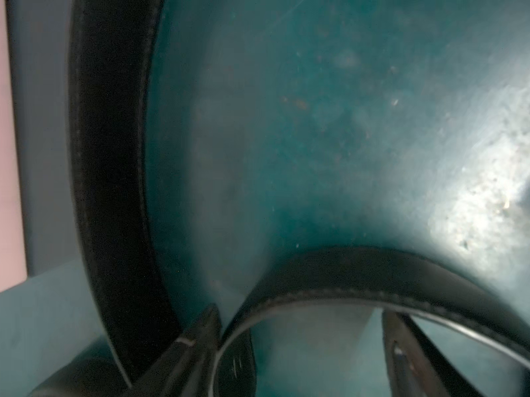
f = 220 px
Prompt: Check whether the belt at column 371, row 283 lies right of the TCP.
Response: Yes.

